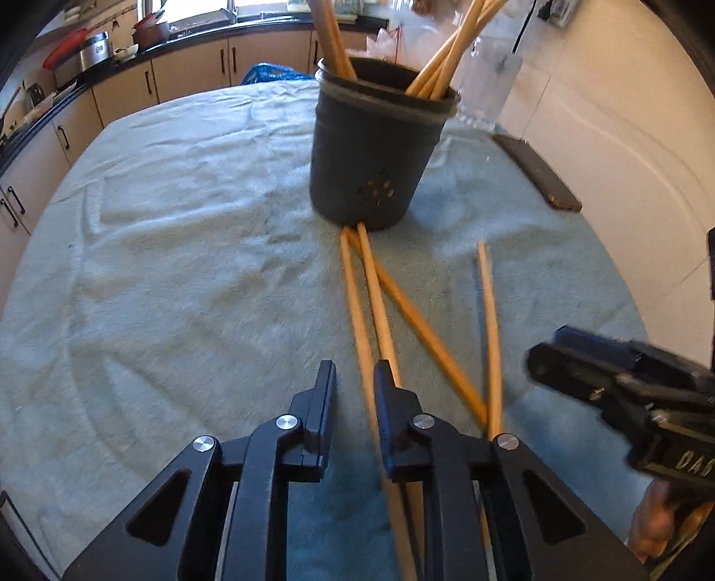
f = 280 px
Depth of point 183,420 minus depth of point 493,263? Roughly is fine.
-3 in
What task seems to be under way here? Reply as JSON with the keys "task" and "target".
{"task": "picking up loose wooden sticks and putting them in a container", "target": "dark cup"}
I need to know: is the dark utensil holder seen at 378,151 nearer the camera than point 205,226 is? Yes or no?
yes
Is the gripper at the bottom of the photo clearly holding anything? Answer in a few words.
No, nothing clearly held.
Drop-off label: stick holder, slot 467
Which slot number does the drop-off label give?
The label gives slot 467.
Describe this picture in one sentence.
A black gripper reaches over a table with a blue-grey cloth, where several wooden sticks lie in front of a dark cup holding more sticks, with kitchen cabinets in the background.
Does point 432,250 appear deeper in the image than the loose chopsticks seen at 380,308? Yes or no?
yes
